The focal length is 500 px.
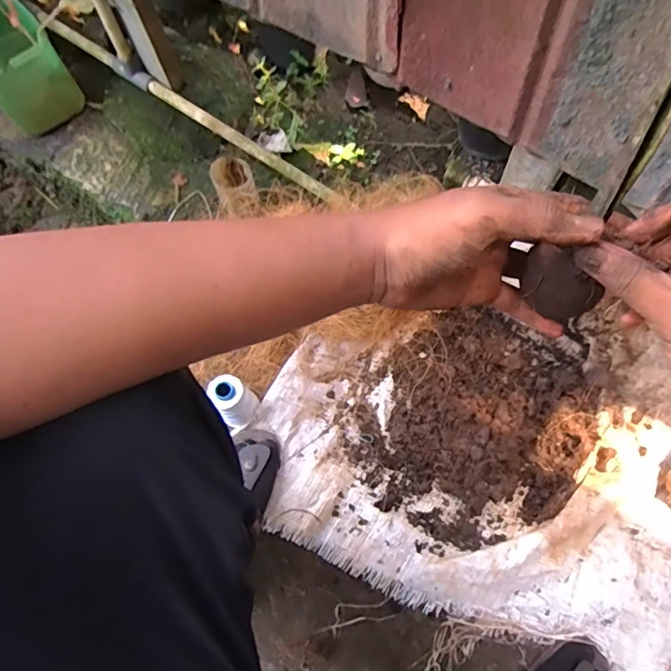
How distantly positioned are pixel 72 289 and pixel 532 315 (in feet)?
0.909

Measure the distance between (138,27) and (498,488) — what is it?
920 millimetres

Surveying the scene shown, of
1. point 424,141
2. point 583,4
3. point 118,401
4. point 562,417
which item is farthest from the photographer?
point 424,141

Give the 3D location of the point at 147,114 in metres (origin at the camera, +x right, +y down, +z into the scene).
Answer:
(-0.338, -0.401, 0.983)

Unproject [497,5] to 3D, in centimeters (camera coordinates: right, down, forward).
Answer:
(17.9, -35.6, 55.5)

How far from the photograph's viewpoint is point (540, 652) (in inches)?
24.09

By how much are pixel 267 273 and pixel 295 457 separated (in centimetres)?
53.1

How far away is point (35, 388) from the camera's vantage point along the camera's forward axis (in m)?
0.244

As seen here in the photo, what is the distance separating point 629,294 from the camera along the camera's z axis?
0.831 ft

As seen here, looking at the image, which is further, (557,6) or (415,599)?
(415,599)

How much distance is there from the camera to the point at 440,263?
0.276 metres

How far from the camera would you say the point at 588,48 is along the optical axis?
1.685 feet

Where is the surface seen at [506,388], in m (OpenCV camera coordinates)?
(0.272, 0.085, 0.758)

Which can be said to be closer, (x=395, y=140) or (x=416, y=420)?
(x=416, y=420)

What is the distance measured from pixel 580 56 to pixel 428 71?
0.657ft

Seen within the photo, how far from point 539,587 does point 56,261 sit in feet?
2.286

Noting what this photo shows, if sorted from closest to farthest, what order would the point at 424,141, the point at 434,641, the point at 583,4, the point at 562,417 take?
the point at 583,4, the point at 434,641, the point at 562,417, the point at 424,141

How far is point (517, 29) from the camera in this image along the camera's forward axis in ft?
1.825

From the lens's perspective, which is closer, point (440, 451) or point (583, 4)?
point (583, 4)

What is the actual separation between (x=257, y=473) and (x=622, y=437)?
55.7 cm

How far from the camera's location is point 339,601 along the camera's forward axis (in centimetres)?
66.8

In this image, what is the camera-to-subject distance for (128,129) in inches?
39.43

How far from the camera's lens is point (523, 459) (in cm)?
71.6
